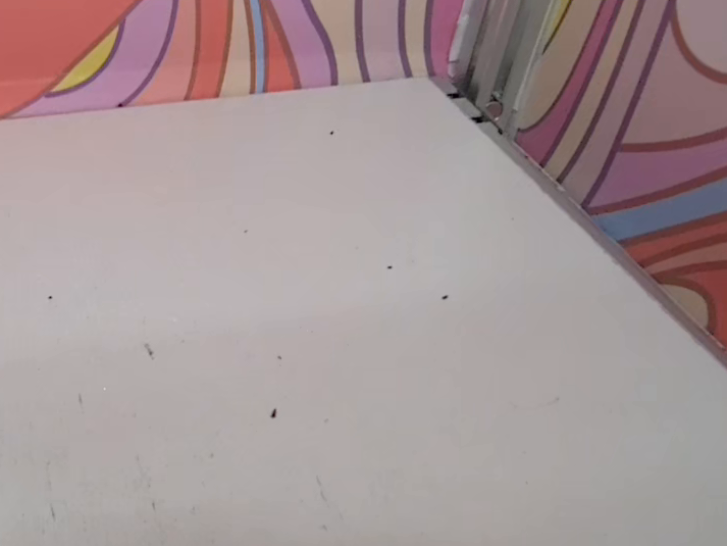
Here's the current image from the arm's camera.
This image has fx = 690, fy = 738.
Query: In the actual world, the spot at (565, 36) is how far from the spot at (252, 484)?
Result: Approximately 0.338 metres.
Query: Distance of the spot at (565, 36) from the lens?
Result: Approximately 0.453 metres.
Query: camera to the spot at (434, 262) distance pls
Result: Approximately 0.312 metres.
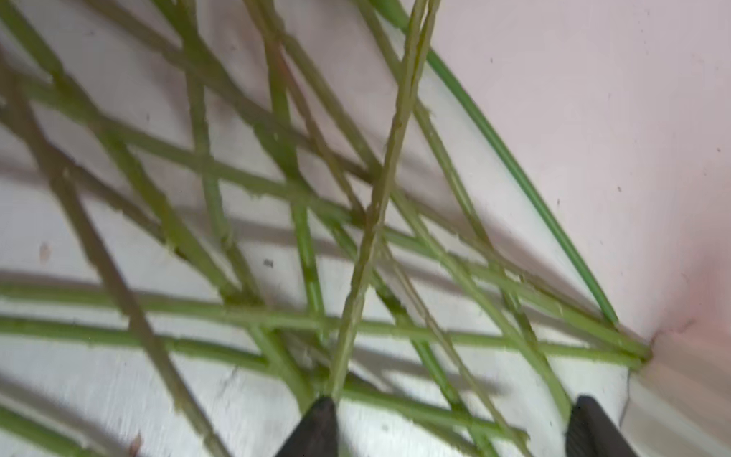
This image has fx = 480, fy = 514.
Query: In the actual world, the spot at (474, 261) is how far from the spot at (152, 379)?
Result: Approximately 0.120 metres.
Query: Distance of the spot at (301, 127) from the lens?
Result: Approximately 0.175 metres.
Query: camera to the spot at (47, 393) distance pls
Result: Approximately 0.176 metres.
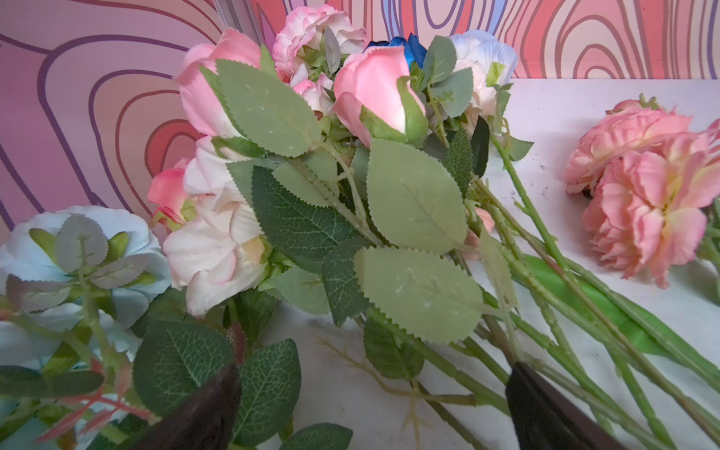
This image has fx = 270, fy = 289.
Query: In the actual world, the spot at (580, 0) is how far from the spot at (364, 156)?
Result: Approximately 0.357 metres.
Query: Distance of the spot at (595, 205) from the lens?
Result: Approximately 0.159 metres.
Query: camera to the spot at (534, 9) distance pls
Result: Approximately 0.320 metres.
